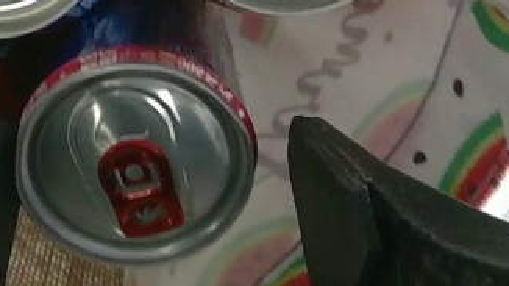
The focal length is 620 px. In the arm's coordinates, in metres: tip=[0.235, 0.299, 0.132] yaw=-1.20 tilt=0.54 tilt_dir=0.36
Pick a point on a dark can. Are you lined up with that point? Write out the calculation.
Dark can: pixel (136, 147)
Going straight down, the gripper lands at: (157, 128)
Gap right in the image: about -0.004 m
Gap up in the image: about 0.006 m (as if seen from straight overhead; perspective puts the point's pixel below the landing spot)
Image right, in the arm's axes = (cos(yaw), sin(yaw)) = (cos(-1.20), sin(-1.20)) = (0.362, -0.932)
Image up, in the arm's axes = (-sin(yaw), cos(yaw)) = (0.932, 0.362)
Move = gap right * image right + gap up * image up = -0.004 * (0.362, -0.932) + 0.006 * (0.932, 0.362) = (0.004, 0.006) m
Goal = tip + move = (0.235, 0.299) + (0.004, 0.006) = (0.239, 0.305) m
Length of the move = sqrt(0.004^2 + 0.006^2) = 0.007 m
Lined up (within 0.02 m)? 0.007 < 0.02, so yes
